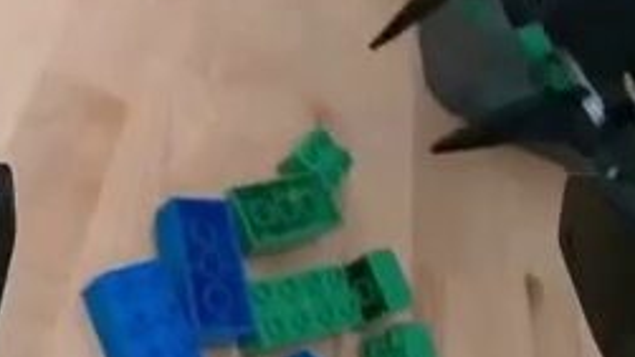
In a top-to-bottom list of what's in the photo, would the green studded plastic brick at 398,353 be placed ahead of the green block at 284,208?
no
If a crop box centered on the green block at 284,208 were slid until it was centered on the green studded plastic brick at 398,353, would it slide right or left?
right
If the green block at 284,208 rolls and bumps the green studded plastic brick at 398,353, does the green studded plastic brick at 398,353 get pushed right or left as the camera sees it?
right
